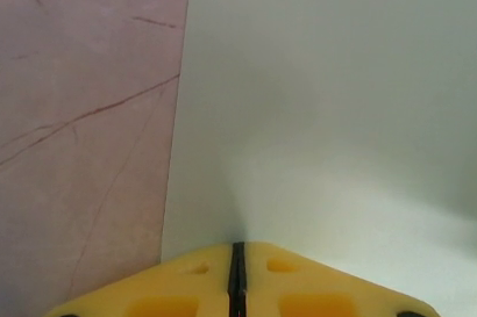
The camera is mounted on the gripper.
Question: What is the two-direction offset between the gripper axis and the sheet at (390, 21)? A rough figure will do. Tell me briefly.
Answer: Correction is 0.03 metres to the right and 0.04 metres up.

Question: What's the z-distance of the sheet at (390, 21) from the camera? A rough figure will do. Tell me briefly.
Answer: 0.09 metres.

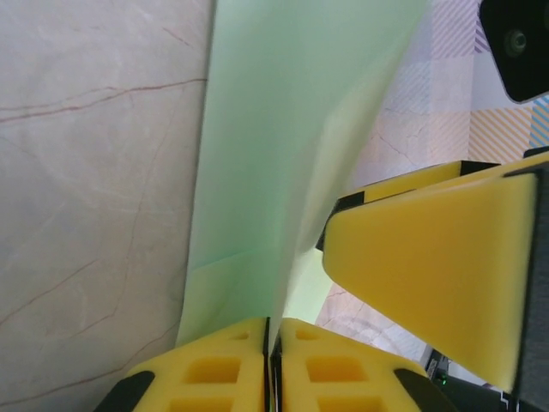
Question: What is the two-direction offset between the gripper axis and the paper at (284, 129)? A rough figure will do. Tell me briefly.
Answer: Correction is 0.00 metres to the right and 0.05 metres up.

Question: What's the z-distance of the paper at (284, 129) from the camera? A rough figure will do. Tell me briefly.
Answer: 0.10 metres.

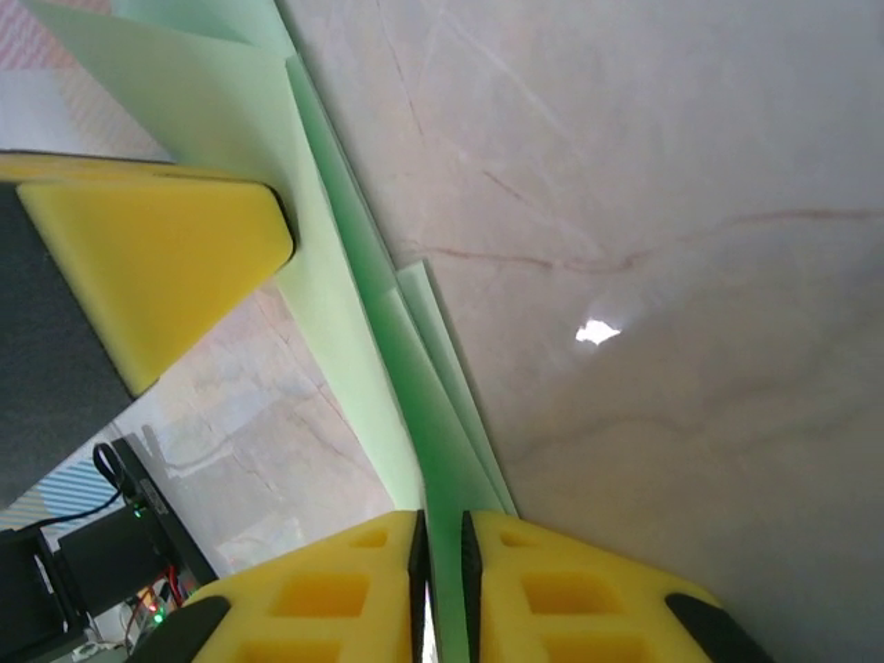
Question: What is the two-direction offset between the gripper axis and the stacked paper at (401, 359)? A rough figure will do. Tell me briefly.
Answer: Correction is 0.01 metres to the left and 0.03 metres up.

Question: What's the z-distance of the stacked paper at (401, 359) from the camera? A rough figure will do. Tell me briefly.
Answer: 0.09 metres.

